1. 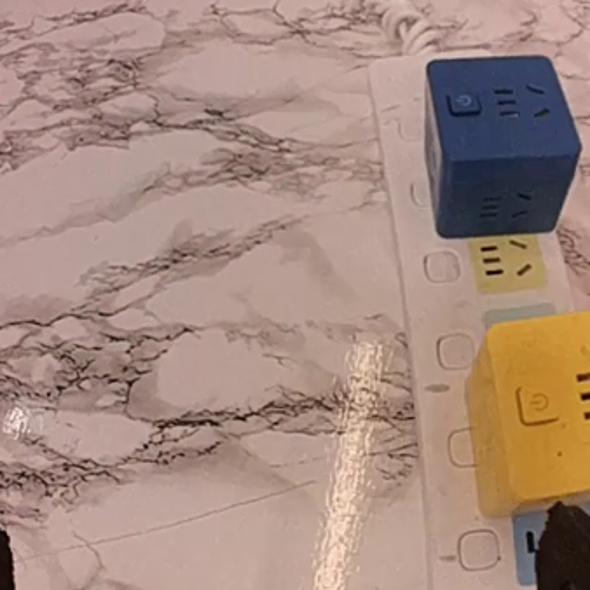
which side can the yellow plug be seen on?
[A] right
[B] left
[A]

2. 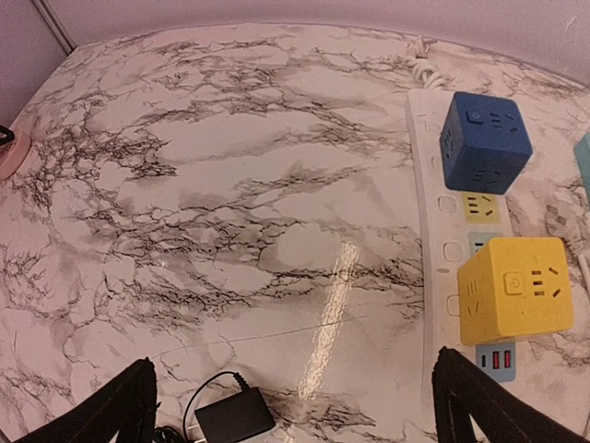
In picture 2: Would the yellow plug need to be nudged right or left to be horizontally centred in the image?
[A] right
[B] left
[B]

